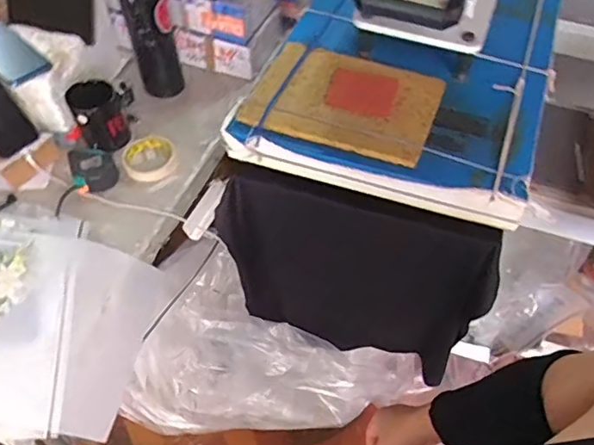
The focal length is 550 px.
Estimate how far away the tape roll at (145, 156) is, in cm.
99.1
